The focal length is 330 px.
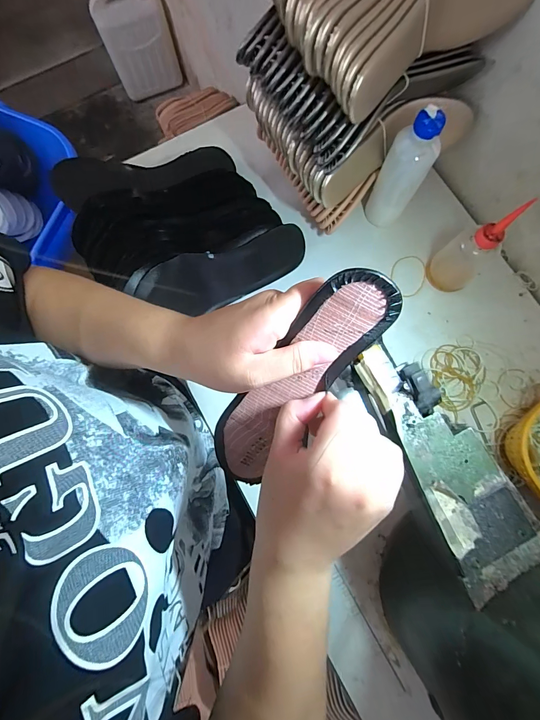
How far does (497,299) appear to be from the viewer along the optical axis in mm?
497

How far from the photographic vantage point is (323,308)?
0.700ft

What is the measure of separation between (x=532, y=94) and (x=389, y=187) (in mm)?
168

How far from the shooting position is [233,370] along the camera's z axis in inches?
8.79

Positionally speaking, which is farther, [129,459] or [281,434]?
[129,459]

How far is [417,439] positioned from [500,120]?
42.5 cm

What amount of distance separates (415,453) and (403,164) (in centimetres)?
34.9

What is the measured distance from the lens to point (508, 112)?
40.2 centimetres

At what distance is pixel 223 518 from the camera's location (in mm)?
423

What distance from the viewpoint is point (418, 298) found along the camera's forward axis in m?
0.501

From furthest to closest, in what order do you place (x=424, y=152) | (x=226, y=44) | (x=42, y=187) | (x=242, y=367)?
1. (x=226, y=44)
2. (x=42, y=187)
3. (x=424, y=152)
4. (x=242, y=367)

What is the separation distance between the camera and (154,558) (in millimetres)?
221

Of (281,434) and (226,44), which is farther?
(226,44)

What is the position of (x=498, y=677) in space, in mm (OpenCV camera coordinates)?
(156, 216, 225)

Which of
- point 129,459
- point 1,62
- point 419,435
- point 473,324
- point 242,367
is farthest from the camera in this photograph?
point 1,62

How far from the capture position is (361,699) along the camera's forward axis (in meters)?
0.403

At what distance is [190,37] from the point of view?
3.932 ft

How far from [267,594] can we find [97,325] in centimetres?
23.6

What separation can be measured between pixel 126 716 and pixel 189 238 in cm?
45.1

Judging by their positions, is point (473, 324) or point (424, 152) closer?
point (424, 152)

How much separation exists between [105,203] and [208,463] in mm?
363

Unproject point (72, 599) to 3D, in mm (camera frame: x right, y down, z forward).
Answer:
(-106, 128, 178)

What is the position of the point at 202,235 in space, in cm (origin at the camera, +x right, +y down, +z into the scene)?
(-9.3, -17.4, 45.7)
